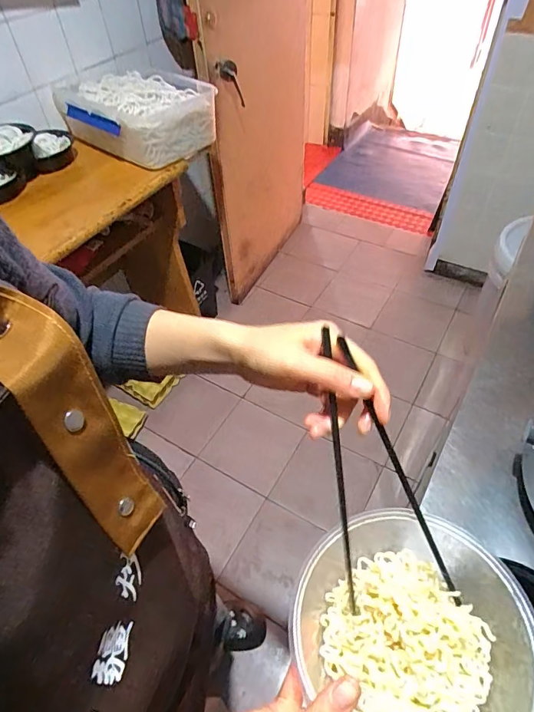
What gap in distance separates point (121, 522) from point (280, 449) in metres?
1.365

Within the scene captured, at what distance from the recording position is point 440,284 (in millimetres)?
2142

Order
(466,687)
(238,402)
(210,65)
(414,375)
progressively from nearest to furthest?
(466,687), (210,65), (238,402), (414,375)

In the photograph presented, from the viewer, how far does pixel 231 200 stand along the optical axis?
1817 mm

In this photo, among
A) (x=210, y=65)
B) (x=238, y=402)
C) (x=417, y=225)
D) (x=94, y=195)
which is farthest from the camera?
(x=417, y=225)

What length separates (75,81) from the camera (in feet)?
4.017

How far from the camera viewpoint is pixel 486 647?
13.08 inches

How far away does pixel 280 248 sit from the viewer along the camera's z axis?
231.0 cm

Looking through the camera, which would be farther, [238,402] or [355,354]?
[238,402]

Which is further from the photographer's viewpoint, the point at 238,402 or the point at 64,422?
the point at 238,402

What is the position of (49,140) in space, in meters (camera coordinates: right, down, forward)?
(-0.584, -0.579, 1.148)

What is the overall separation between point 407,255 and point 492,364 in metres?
1.599

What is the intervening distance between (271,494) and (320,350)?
1.270 metres

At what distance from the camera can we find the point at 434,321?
2041 millimetres

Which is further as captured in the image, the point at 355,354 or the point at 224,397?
the point at 224,397

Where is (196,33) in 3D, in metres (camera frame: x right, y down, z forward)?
(-0.215, -0.979, 1.298)

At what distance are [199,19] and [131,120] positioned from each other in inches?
19.30

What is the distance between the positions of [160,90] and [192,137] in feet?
0.536

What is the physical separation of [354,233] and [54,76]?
163.5cm

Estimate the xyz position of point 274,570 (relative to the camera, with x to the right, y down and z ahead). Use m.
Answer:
(0.023, 0.684, 1.365)

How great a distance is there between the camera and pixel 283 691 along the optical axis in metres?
0.335

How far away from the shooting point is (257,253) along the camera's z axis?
208.2cm

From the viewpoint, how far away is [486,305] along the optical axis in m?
1.990
